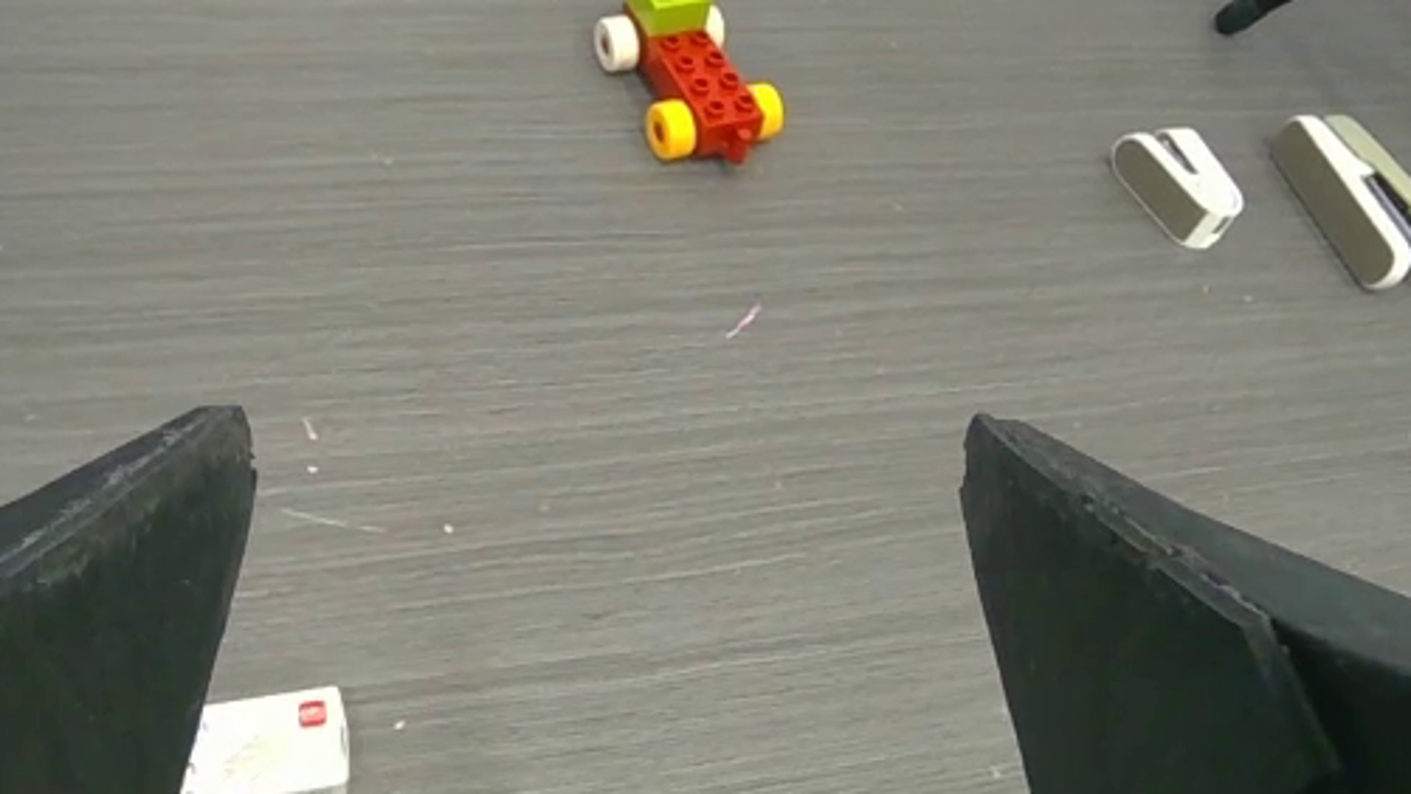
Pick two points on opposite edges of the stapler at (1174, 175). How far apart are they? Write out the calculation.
Physical size ≈ 6.3 cm
Edges: (1136, 133), (1223, 229)
Size in pixels = √((1223 − 1136)² + (229 − 133)²) = 130 px
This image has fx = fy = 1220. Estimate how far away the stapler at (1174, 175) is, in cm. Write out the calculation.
Depth = focal length × physical size ÷ size in pixels = 1220 × 6.3 ÷ 130 = 59.1 cm
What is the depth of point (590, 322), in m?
0.513
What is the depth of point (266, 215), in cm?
52.2
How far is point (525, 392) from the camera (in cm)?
48.6
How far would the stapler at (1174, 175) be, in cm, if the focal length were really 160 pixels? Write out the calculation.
Depth = focal length × physical size ÷ size in pixels = 160 × 6.3 ÷ 130 = 7.8 cm
